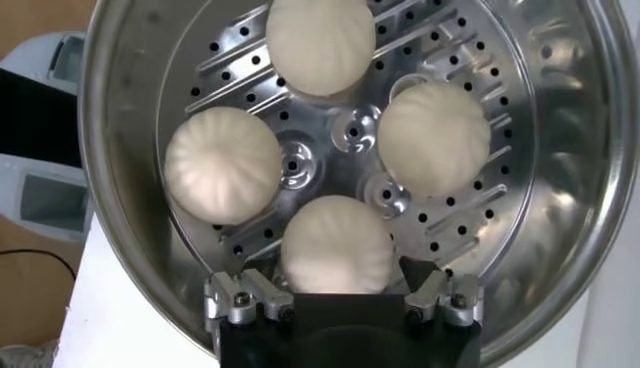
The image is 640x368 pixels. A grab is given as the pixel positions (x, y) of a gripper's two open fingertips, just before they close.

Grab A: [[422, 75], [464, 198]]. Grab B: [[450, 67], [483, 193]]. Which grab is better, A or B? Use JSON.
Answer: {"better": "A", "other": "slips"}

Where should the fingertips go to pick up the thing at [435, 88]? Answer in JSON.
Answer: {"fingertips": [[399, 81], [459, 200]]}

